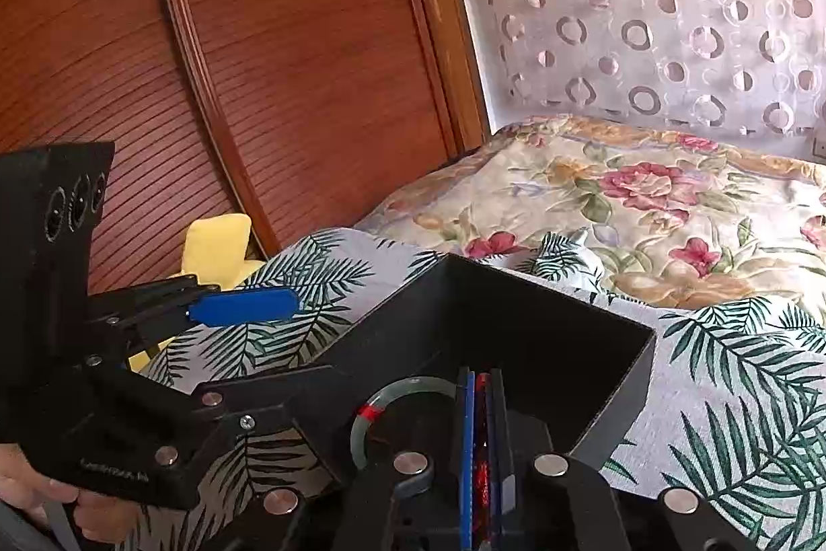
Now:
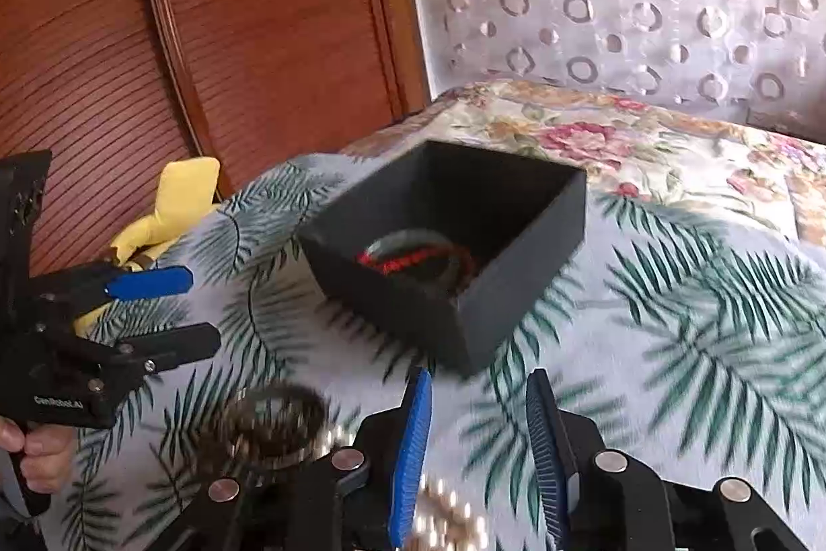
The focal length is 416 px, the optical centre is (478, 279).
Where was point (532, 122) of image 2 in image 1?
[594, 163]
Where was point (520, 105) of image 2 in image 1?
[581, 144]
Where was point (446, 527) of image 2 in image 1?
out of view
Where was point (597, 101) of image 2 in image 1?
[662, 138]
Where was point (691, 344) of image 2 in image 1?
out of view
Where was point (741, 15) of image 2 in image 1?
[803, 36]
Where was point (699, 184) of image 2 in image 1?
[771, 237]
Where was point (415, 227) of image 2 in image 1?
[429, 375]
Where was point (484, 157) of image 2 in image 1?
[519, 291]
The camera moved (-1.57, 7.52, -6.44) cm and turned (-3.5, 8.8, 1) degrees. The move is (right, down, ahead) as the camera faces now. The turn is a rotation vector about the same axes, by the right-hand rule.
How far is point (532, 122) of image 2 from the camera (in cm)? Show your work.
Match in image 1: (594, 163)
Lens distortion: too large to triangulate
Estimated depth ≈ 116.1 cm
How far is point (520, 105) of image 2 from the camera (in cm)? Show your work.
Match in image 1: (581, 144)
Lens distortion: too large to triangulate
Estimated depth ≈ 123.6 cm
